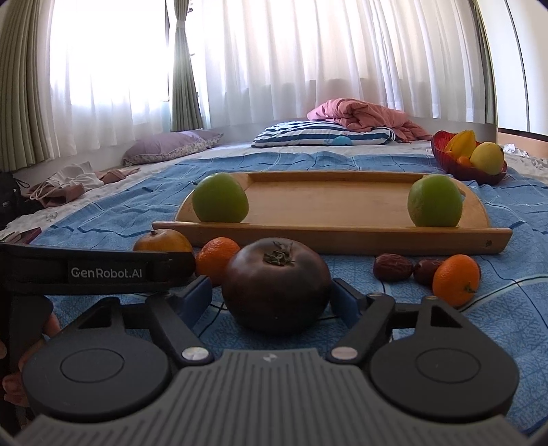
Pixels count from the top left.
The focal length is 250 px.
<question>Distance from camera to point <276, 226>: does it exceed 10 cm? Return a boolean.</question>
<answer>true</answer>
